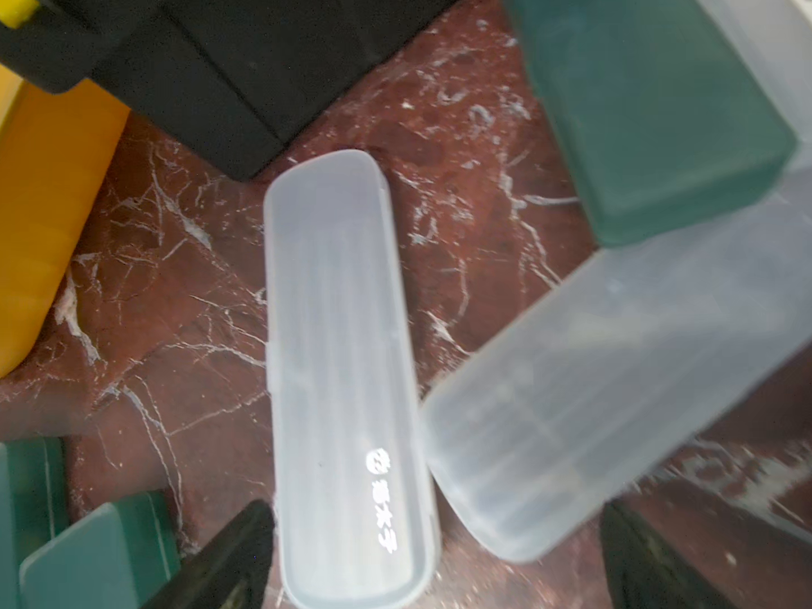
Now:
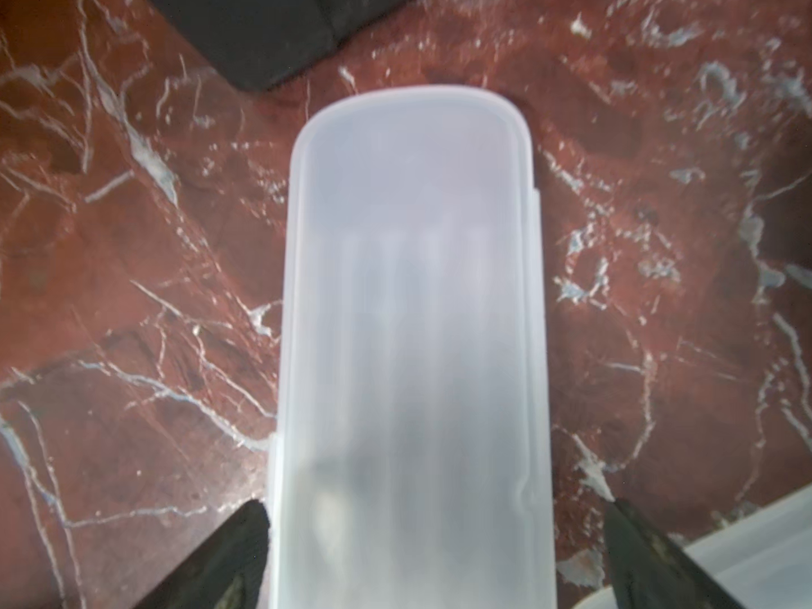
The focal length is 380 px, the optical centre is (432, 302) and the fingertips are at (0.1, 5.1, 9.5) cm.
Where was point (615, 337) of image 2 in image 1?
[443, 256]
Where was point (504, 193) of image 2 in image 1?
[374, 197]
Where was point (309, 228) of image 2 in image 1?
[276, 241]
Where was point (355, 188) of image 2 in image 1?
[298, 214]
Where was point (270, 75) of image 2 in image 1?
[251, 169]
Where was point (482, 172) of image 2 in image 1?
[361, 190]
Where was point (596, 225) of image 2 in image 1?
[427, 202]
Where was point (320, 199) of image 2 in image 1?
[280, 225]
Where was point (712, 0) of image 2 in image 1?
[471, 74]
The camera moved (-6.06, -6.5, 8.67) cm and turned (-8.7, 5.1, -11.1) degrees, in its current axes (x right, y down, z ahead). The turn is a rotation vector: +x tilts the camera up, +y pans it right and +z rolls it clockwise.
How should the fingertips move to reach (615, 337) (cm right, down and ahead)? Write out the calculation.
Match in image 1: (443, 256)
Lens distortion: small
Corrected for the turn = (443, 256) rotated by (8.7, -5.1, 11.1) degrees = (424, 196)
Shift in x = 424 - 615 = -191 px
Pixels from centre = 424 - 432 = -8 px
Depth = (focal length · move right - pixels from centre · move ahead) / shift = (380 · (-6.06) - (-8) · 8.67) / (-191) = (-2302.8 - (-69.36)) / (-191) = -2233.44 / (-191) = 11.7 cm
Right of the camera = (x - centre x) · depth / focal length = (615 - 432) · 11.7 / 380 = 5.6 cm
Down from the camera = (y - centre y) · depth / focal length = (337 - 302) · 11.7 / 380 = 1.1 cm
From the fingertips = (right, down, depth) - fingertips = (5.6, 1.1, 11.7) - (0.1, 5.1, 9.5) = (5.5, -4.0, 2.2) cm
Between the fingers? no
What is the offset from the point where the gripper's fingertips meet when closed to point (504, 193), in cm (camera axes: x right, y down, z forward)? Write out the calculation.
Match in image 1: (374, 197)
Lens distortion: small
Corrected for the turn = (374, 197) rotated by (8.7, -5.1, 11.1) degrees = (363, 116)
Shift in x = 363 - 504 = -141 px
Pixels from centre = 363 - 432 = -69 px
Depth = (focal length · move right - pixels from centre · move ahead) / shift = (380 · (-6.06) - (-69) · 8.67) / (-141) = (-2302.8 - (-598.23)) / (-141) = -1704.57 / (-141) = 12.1 cm
Right of the camera ≈ 2.3 cm
Down from the camera ≈ -3.3 cm
From the fingertips = (right, down, depth) - fingertips = (2.3, -3.3, 12.1) - (0.1, 5.1, 9.5) = (2.2, -8.4, 2.6) cm
Between the fingers? no
